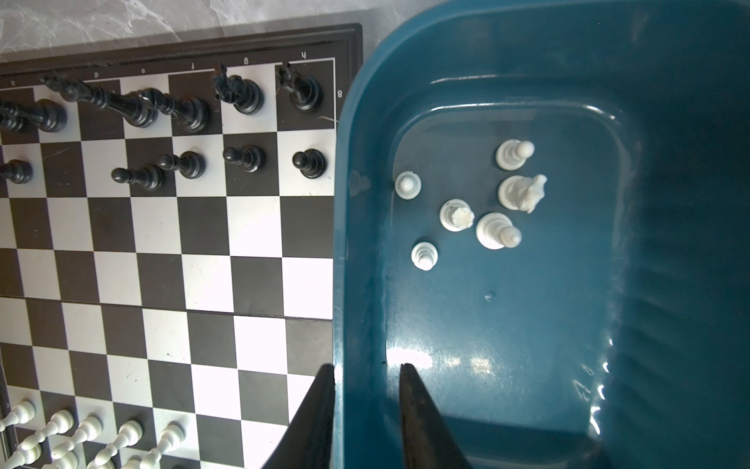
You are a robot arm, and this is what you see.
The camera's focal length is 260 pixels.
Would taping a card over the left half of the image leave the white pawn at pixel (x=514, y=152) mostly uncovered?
yes

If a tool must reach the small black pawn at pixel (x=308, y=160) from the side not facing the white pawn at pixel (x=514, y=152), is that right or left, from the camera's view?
left

